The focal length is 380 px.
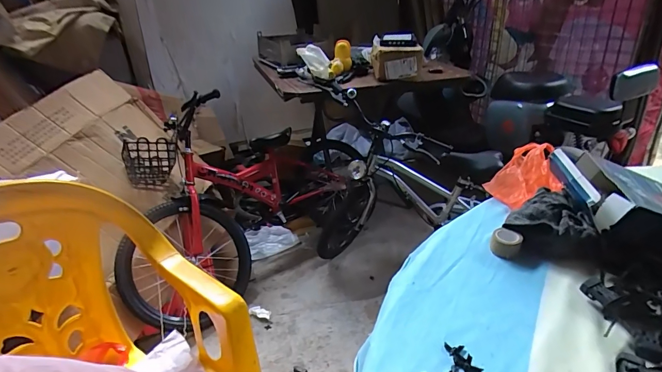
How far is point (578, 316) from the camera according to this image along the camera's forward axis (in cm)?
41.0

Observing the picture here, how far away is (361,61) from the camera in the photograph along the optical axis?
190.7cm

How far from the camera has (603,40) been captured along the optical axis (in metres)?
2.309

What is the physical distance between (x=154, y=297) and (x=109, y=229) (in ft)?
0.988

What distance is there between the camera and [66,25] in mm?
2254

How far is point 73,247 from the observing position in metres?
0.868

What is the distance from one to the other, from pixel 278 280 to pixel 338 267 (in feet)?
0.945

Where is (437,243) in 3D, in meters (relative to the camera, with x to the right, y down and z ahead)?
(0.154, 0.083, 0.547)

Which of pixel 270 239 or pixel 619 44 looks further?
pixel 619 44

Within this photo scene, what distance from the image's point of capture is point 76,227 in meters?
0.860

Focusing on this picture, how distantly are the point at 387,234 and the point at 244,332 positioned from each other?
1.366 metres

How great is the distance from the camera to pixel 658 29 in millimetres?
2144

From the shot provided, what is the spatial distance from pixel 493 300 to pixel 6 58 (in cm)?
260.9

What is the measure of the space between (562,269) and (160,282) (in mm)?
1350

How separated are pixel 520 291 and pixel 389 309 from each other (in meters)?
0.160

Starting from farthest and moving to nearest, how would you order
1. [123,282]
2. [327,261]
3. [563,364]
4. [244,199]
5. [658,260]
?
[244,199], [327,261], [123,282], [658,260], [563,364]

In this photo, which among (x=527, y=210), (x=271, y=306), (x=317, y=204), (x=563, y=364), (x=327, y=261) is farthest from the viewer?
(x=317, y=204)

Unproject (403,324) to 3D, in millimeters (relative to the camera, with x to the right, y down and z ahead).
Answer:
(81, 155, 421)

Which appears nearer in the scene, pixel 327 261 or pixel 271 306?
pixel 271 306

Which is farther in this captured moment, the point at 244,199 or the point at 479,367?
the point at 244,199

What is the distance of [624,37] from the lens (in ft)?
7.276

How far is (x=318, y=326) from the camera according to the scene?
1501mm

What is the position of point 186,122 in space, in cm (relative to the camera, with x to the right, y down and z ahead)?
(-77.2, -33.8, 205.8)
